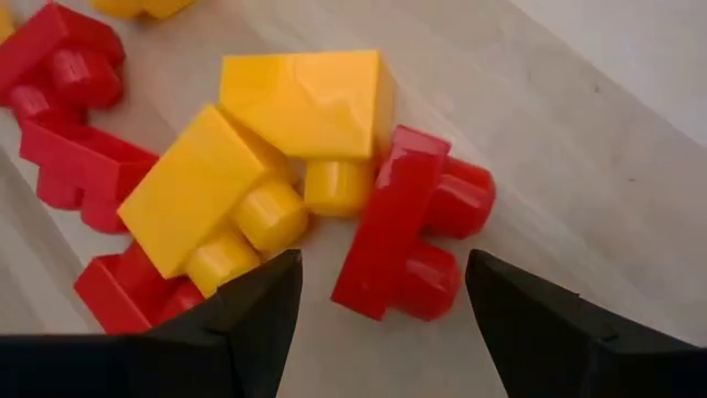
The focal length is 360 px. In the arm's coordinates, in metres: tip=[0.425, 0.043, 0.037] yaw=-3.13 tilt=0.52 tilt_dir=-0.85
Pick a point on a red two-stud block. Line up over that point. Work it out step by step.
Red two-stud block: at (414, 237)
Where the gripper would land: (399, 257)
Offset right in the picture ~ 0.004 m
Offset up in the picture ~ 0.007 m
Picture right, in the arm's axes = (cos(yaw), sin(yaw)) = (cos(-3.13), sin(-3.13)) = (-1.000, -0.012)
Picture up, in the arm's axes = (-sin(yaw), cos(yaw)) = (0.012, -1.000)
Move = offset right * picture right + offset up * picture up = 0.004 * (-1.000, -0.012) + 0.007 * (0.012, -1.000) = (-0.004, -0.007) m
Goal = tip + move = (0.425, 0.043) + (-0.004, -0.007) = (0.421, 0.036) m
Length of the move = sqrt((-0.004)**2 + (-0.007)**2) = 0.008 m
Lined up before moving (within 0.02 m)? 0.008 < 0.02, so yes
